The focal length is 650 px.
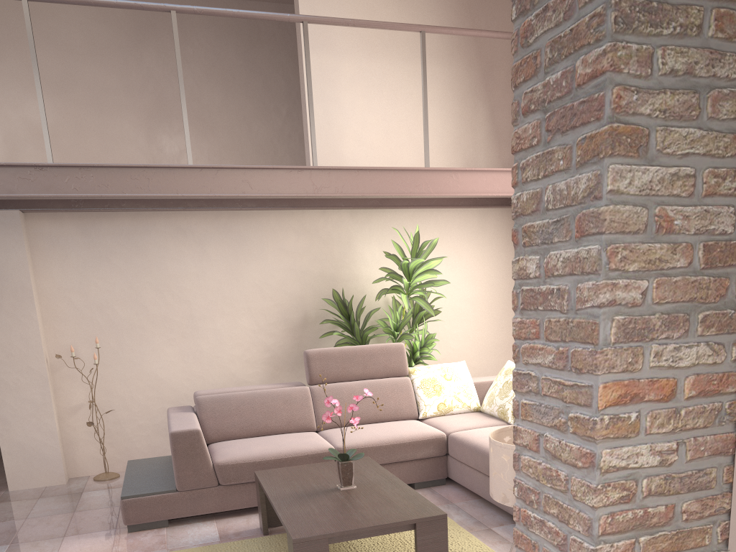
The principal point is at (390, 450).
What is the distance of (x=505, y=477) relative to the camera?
2.10m

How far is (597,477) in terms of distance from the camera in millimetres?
1539

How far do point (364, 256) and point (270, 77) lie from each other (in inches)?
105

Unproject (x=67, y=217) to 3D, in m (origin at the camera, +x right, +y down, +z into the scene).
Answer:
(-2.41, -1.74, 4.88)

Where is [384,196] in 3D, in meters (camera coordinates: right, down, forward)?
(-0.04, -1.91, 4.90)

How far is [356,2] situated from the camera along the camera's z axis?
5.31 meters

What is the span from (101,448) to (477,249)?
368 cm

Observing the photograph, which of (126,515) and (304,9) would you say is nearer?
(126,515)

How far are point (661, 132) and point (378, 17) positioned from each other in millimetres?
4980

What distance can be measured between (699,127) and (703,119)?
0.02m

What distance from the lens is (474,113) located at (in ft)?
19.1

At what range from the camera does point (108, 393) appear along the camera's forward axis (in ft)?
17.1

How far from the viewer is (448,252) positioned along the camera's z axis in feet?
19.4

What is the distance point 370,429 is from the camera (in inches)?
180

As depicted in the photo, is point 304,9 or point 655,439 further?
point 304,9

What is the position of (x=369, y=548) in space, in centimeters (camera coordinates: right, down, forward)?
(-11, 53, 347)

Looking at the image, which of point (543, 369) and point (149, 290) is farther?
point (149, 290)

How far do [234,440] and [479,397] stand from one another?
77.6 inches

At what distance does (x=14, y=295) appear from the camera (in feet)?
15.5

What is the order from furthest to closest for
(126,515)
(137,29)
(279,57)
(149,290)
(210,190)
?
(279,57), (137,29), (149,290), (210,190), (126,515)

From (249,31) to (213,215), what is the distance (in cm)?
279

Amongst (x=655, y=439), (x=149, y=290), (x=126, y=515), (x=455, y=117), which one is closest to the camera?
(x=655, y=439)

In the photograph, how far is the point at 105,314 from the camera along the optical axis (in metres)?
5.09
